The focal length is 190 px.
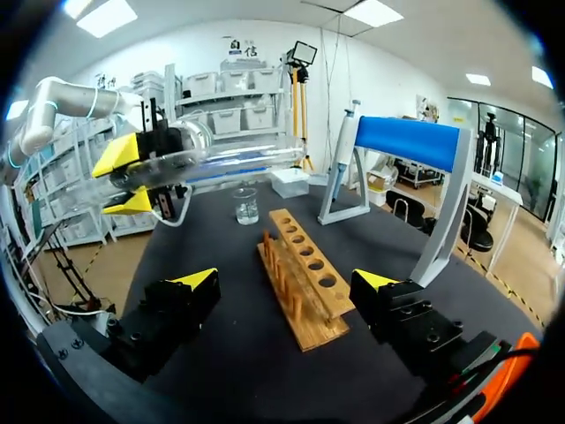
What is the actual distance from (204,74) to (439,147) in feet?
6.18

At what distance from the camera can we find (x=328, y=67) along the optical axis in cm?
213.6

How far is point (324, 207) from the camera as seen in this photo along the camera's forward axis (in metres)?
0.46

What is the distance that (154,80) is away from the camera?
1.20 meters

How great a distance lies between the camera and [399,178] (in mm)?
2982

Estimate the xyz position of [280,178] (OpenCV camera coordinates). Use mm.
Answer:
(-20, -91, 619)

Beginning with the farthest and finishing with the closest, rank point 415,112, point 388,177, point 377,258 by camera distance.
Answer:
point 415,112 > point 388,177 > point 377,258

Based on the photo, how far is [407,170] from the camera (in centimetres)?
270.7

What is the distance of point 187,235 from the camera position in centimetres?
44.8

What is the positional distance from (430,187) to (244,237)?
363.1 centimetres

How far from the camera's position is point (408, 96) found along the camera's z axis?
2780 mm

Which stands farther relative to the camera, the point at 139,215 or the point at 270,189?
the point at 139,215

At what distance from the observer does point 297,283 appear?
28.0 cm

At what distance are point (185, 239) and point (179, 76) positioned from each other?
7.516 ft

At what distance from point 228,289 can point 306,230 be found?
0.776 feet

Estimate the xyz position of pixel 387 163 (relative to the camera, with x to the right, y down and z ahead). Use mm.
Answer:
(1807, -752, 2902)

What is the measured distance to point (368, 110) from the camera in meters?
2.65

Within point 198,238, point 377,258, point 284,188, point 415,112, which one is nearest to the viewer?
point 377,258

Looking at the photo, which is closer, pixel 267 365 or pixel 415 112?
pixel 267 365

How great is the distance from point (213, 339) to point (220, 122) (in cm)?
171.7

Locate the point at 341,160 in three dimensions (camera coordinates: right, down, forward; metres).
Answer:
(0.114, -0.095, 0.368)

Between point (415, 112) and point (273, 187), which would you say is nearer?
point (273, 187)

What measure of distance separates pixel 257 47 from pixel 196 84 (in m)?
1.10
